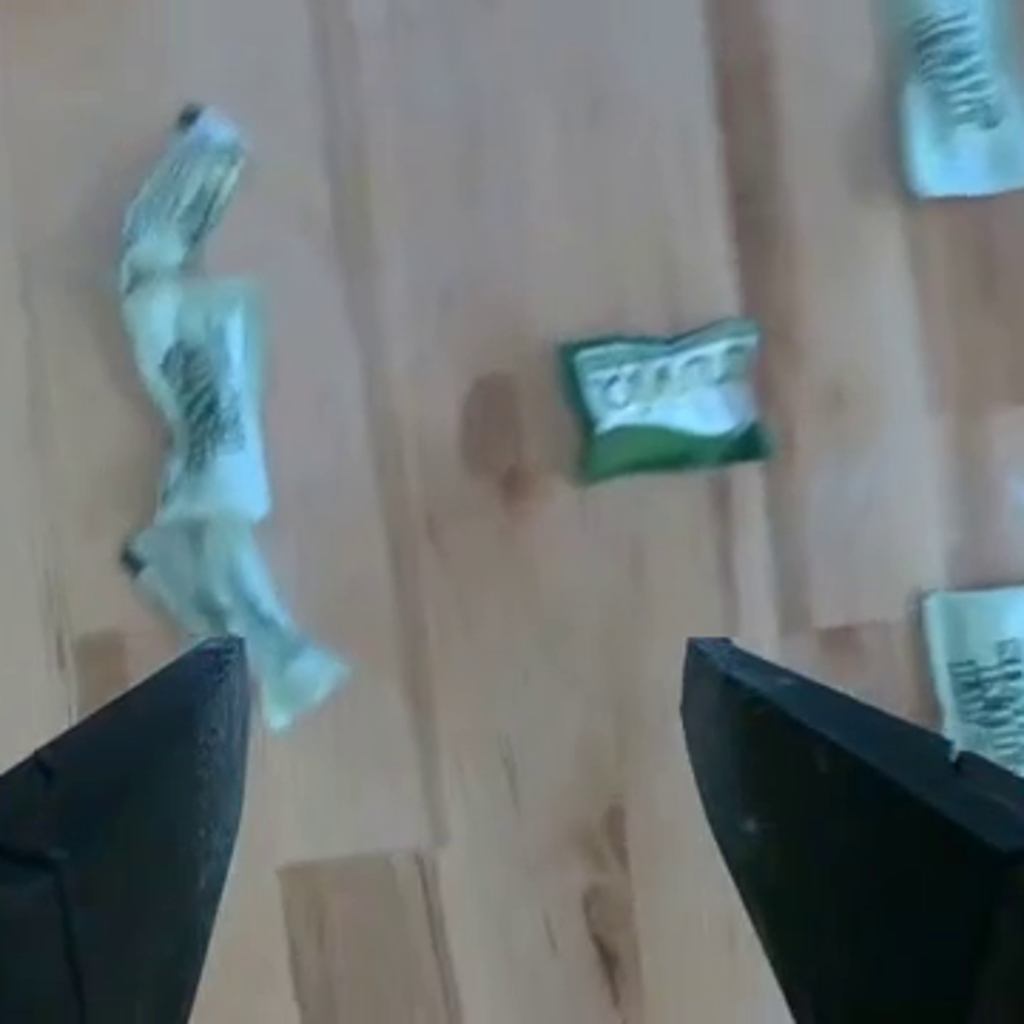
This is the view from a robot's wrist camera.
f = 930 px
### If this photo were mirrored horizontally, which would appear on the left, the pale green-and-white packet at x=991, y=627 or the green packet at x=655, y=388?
the pale green-and-white packet

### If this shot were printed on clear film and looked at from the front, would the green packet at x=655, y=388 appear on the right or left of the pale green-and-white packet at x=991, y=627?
left

